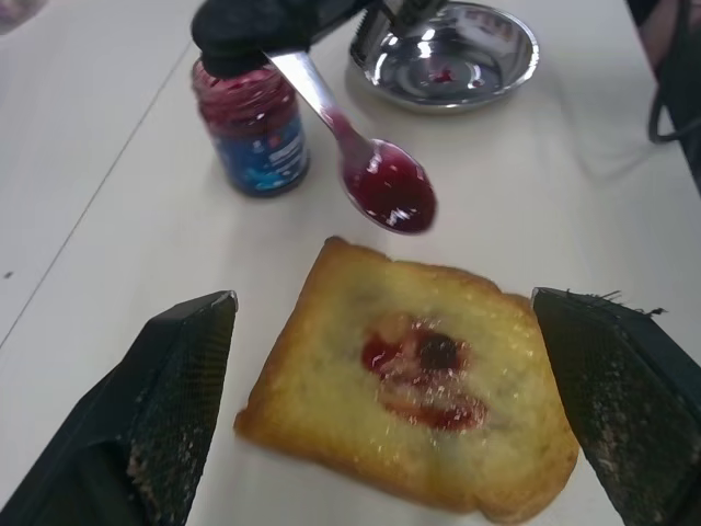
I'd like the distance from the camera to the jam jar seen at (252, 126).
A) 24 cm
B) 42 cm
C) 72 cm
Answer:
A)
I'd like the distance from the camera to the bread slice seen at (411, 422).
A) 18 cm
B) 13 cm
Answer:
A)
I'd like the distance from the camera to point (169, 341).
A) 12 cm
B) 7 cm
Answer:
B)
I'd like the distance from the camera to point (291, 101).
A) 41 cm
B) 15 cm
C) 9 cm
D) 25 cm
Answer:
D)
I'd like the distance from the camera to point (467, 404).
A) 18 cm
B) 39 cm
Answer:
A)
